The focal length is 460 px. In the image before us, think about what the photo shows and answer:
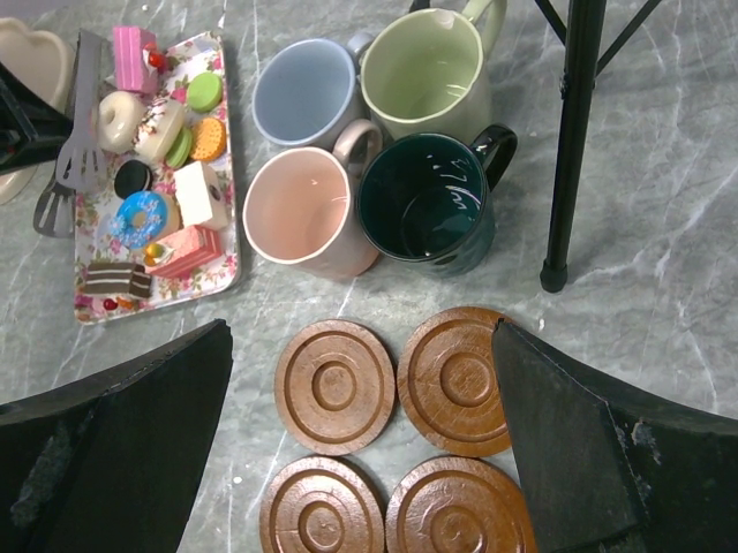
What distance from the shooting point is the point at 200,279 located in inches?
17.73

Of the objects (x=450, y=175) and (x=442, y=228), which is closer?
(x=450, y=175)

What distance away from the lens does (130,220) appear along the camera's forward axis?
0.453 m

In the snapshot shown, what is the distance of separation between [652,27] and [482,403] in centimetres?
31.9

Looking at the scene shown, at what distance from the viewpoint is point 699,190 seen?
0.317 m

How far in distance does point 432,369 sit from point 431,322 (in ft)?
0.119

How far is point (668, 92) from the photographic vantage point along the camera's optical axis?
33.6 cm

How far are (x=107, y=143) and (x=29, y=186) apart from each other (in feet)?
0.578

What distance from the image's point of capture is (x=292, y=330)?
408 millimetres

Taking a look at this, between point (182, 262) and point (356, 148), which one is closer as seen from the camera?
point (356, 148)

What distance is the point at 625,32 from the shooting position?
29.9cm

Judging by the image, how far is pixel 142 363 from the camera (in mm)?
104

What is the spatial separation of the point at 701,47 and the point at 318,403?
0.404 metres

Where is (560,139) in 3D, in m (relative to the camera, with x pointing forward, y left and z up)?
(0.236, -0.096, 0.070)

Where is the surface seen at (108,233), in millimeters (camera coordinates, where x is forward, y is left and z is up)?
(508, 303, 46)

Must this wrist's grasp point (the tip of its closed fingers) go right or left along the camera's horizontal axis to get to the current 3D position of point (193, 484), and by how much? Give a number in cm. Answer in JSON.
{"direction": "left", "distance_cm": 4.3}

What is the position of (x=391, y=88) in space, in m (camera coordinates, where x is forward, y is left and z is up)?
(0.345, -0.011, 0.142)

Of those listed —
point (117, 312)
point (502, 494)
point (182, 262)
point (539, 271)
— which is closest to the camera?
point (502, 494)

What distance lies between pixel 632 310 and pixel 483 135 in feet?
0.530

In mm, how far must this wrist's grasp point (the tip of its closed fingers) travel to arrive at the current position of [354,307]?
242

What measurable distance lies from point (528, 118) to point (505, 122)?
0.018 meters

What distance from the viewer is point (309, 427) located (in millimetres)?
374

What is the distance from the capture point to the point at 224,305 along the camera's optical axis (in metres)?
0.438

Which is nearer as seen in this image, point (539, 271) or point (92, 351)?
point (539, 271)

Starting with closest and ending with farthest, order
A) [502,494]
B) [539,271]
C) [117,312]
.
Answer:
[502,494]
[539,271]
[117,312]

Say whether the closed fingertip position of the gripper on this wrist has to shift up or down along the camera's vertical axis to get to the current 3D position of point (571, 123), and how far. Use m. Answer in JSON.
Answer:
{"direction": "up", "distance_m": 0.093}

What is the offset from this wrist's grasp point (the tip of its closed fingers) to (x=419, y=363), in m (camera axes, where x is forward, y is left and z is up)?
(0.206, -0.038, -0.051)
